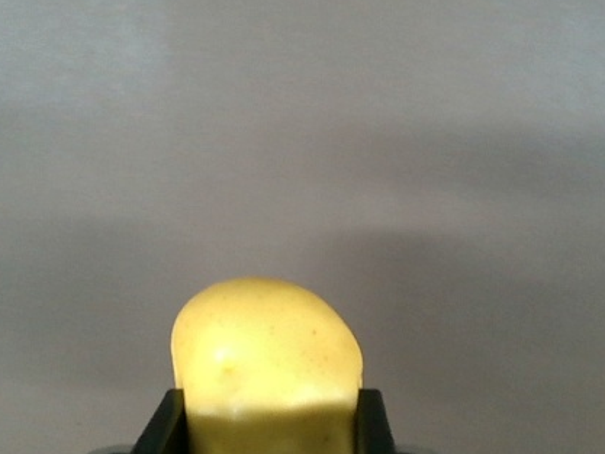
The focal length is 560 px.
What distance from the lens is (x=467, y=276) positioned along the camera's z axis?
30.4cm

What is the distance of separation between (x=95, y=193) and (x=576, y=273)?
26.2cm

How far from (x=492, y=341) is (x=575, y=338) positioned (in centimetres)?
4.7

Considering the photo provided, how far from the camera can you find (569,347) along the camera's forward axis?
12.38 inches

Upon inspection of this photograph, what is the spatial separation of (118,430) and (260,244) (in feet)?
0.46

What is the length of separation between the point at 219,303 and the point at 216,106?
155mm

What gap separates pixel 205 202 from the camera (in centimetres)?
29.5

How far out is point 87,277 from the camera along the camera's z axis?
1.001ft

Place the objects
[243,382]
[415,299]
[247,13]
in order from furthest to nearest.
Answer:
[415,299], [247,13], [243,382]

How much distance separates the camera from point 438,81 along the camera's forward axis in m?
0.28

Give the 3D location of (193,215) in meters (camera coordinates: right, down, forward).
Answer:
(-0.057, -0.006, 0.297)

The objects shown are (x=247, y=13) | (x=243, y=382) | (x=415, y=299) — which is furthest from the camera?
(x=415, y=299)

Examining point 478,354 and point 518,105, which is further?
point 478,354

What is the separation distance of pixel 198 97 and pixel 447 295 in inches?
6.63

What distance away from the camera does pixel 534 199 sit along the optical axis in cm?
29.4

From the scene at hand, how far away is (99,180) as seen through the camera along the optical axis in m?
0.29

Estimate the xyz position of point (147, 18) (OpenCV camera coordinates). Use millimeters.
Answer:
(-75, -102, 274)

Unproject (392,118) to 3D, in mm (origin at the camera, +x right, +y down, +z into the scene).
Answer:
(46, -55, 285)

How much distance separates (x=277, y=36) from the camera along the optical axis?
276 millimetres

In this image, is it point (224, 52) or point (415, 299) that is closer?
point (224, 52)

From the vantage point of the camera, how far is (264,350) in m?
0.14

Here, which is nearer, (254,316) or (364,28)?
(254,316)

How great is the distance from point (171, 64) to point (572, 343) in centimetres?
26.4
